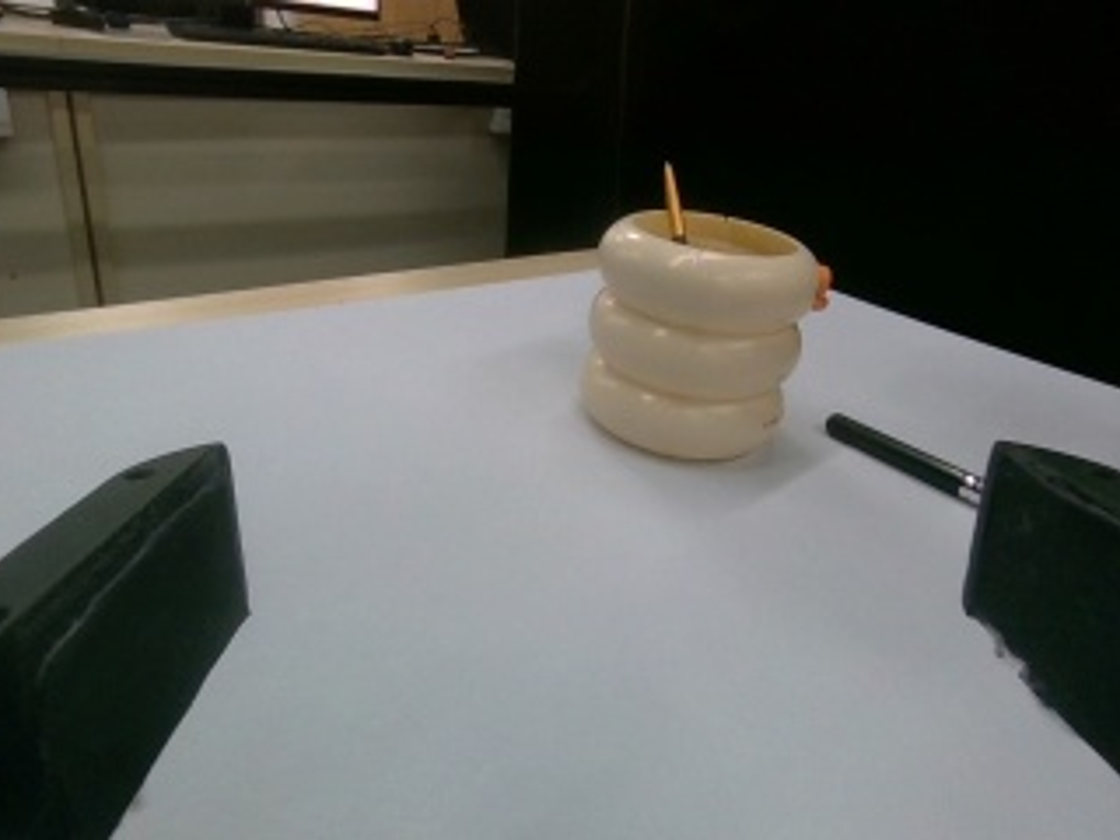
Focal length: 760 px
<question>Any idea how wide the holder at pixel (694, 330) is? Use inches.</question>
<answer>3.8 in</answer>
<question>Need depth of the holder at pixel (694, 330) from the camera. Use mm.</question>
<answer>332 mm</answer>
